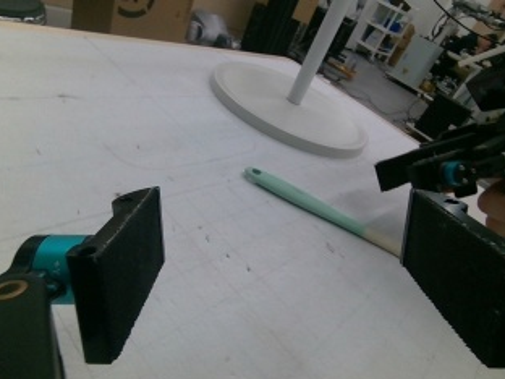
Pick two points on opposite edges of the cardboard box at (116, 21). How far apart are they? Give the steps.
Actual size ≈ 57.6 cm
Edge pixels: (72, 21), (188, 21)
Apparent size = 188 - 72 = 116 px
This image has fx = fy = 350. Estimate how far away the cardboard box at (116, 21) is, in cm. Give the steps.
Depth = focal length × actual size / apparent size = 350 × 57.6 / 116 = 173.8 cm
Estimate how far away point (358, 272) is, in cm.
24.0
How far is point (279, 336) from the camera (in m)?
0.18
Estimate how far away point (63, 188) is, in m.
0.20
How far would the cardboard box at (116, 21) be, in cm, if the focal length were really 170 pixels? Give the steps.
Depth = focal length × actual size / apparent size = 170 × 57.6 / 116 = 84.4 cm
